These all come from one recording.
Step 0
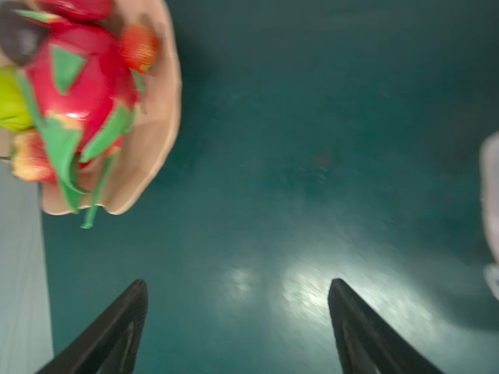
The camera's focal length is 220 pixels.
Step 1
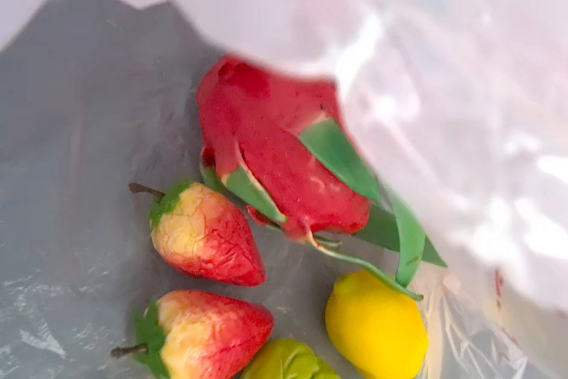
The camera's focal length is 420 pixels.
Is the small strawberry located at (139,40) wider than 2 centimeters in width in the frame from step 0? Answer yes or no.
yes

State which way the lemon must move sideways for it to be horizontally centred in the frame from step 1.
left

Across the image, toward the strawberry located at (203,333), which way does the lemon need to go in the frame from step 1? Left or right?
left

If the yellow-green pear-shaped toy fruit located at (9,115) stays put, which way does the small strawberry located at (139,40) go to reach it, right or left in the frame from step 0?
left

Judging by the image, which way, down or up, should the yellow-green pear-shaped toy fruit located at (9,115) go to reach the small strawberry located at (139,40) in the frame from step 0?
up

